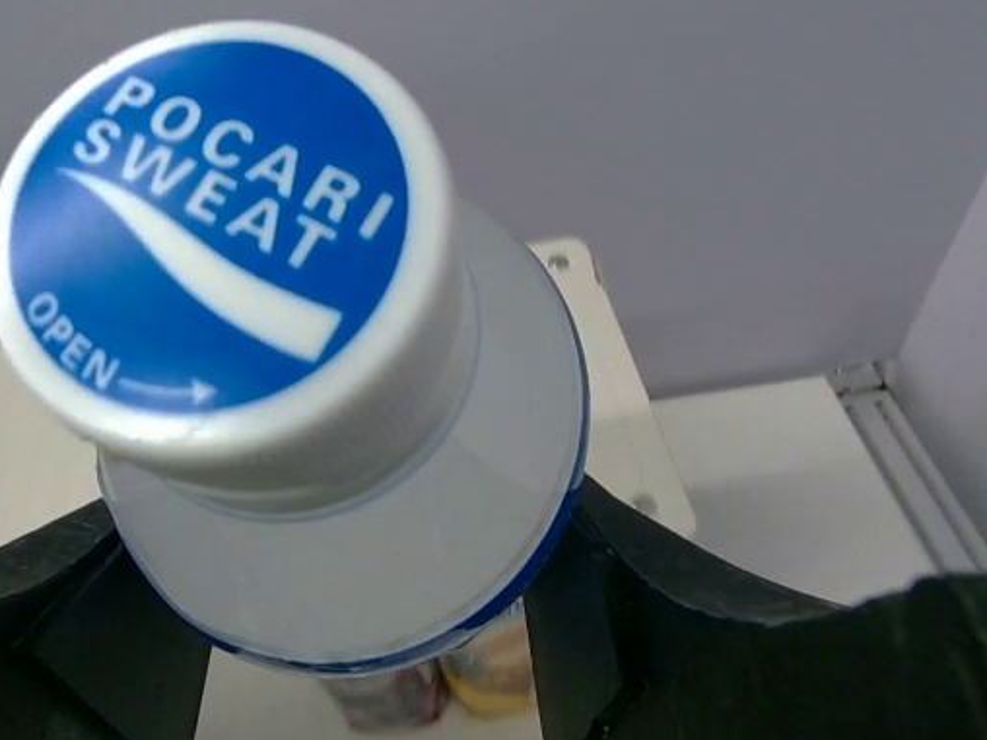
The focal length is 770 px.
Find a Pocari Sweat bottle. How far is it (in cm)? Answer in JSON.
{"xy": [317, 368], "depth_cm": 5.7}
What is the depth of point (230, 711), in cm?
57.6
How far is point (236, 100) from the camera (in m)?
0.065
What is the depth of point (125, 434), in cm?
5.8
